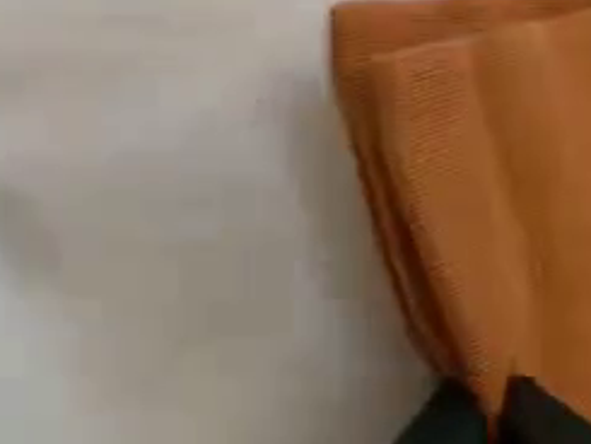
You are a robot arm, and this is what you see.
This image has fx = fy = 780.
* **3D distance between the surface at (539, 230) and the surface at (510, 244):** 6 mm.
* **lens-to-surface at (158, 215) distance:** 119 mm.
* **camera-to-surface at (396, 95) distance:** 111 mm.
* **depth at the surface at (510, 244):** 113 mm.
